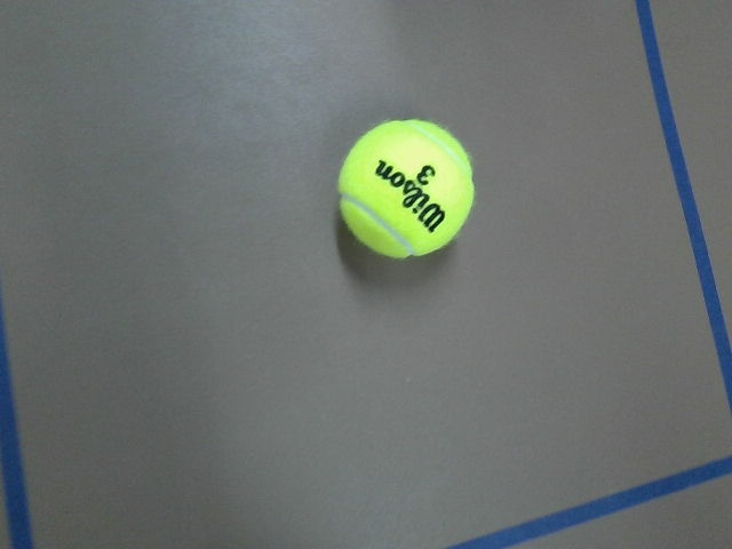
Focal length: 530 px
[request] Of the spot at (316, 424) and the spot at (730, 54), which has the smaller depth? Answer in a sentence.
[reply] From the camera's viewpoint, the closer of the spot at (316, 424) and the spot at (730, 54) is the spot at (316, 424).
[request] How far off is the spot at (316, 424) from the spot at (509, 522)? Answer in a sentence.
[reply] The actual distance between the spot at (509, 522) and the spot at (316, 424) is close to 11.8 centimeters.
[request] Range to the spot at (509, 522)? Answer in a sentence.
[reply] The depth of the spot at (509, 522) is 28.6 centimeters.
[request] depth of the spot at (233, 245)
Answer in a sentence.
[reply] The estimated depth of the spot at (233, 245) from the camera is 27.6 centimeters.
[request] I'm wondering how far the spot at (382, 428) is from the spot at (730, 54). Answer in a sentence.
[reply] The 3D distance between the spot at (730, 54) and the spot at (382, 428) comes to 31.6 centimeters.
